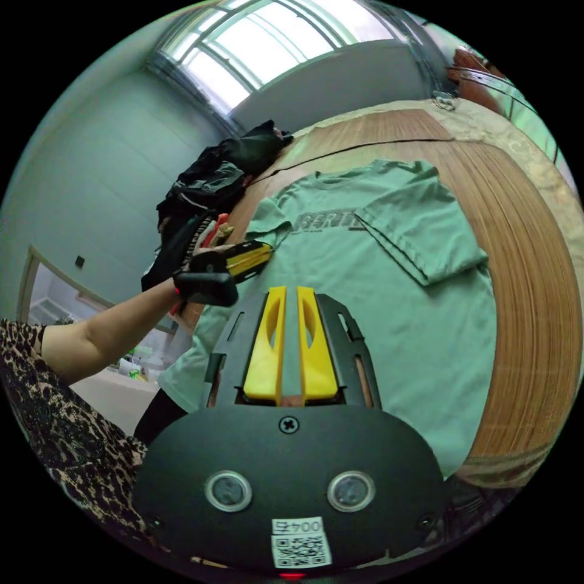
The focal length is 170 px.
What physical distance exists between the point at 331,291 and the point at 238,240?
1.395 ft

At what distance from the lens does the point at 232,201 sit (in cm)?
77.6

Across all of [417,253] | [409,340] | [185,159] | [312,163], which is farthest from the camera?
[185,159]

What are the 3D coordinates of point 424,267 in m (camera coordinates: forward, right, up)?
(0.193, 0.182, 0.041)

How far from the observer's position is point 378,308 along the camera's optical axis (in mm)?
216

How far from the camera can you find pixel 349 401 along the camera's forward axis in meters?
0.056

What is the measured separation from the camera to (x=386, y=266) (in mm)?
235

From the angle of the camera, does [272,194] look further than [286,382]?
Yes

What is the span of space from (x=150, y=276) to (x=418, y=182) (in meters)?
0.965

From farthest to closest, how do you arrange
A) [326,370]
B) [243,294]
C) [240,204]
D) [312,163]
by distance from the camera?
[240,204] → [312,163] → [243,294] → [326,370]

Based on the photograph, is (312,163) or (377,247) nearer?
(377,247)

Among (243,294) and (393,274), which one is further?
(243,294)

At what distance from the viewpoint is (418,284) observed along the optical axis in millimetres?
197

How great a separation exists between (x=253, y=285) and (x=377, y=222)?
0.957ft

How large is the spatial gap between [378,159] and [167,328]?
2492 mm

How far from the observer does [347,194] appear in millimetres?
353

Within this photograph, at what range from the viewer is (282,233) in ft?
1.368

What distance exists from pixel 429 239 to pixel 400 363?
0.627ft

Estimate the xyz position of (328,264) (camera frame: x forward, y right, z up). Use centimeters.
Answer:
(29.5, 6.2, 5.7)

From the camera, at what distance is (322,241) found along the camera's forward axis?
1.082 feet

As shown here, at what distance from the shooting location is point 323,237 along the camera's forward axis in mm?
332

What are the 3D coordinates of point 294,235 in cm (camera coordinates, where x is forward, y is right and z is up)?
(38.9, 0.0, 14.7)

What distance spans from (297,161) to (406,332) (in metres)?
0.814
